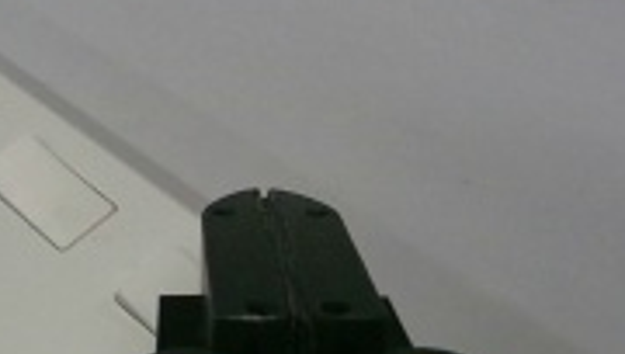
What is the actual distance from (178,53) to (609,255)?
0.116 metres

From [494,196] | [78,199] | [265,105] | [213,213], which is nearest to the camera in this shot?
[213,213]

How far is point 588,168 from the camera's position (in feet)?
0.574

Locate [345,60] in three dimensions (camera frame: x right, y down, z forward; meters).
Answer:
(0.008, -0.030, 0.201)

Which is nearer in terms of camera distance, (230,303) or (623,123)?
(230,303)

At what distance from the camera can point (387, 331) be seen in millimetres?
81

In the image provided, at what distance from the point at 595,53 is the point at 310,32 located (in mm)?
71

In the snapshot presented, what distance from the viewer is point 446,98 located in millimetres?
191

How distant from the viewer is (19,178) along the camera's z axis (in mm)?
142

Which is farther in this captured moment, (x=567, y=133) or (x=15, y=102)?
(x=567, y=133)

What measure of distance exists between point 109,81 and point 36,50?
1.13 inches

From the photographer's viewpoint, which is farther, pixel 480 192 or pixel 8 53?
pixel 8 53

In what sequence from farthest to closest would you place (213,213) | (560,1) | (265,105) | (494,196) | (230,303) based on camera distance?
(560,1), (265,105), (494,196), (213,213), (230,303)

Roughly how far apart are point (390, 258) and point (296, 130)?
0.140 feet

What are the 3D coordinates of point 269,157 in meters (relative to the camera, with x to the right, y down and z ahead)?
(-0.011, -0.004, 0.179)

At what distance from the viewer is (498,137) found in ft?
0.597

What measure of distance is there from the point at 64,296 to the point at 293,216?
46 millimetres

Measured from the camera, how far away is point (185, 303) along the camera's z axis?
0.091m

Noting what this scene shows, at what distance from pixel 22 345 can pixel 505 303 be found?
0.298 ft

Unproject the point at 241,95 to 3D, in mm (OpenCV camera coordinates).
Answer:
(-19, -21, 194)

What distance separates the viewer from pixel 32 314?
122mm

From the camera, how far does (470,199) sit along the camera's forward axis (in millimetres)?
170

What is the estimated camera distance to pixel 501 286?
0.155 metres
